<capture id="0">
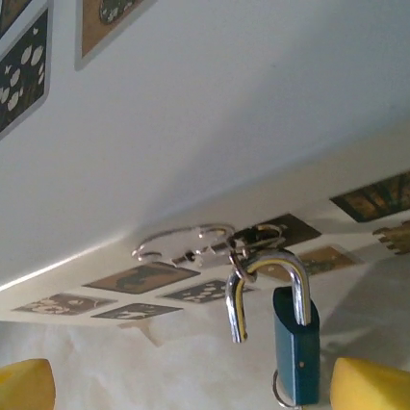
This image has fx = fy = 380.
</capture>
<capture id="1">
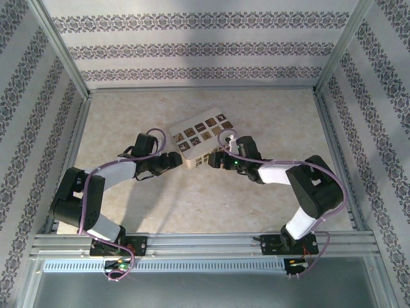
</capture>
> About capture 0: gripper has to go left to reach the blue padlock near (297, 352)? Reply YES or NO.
NO
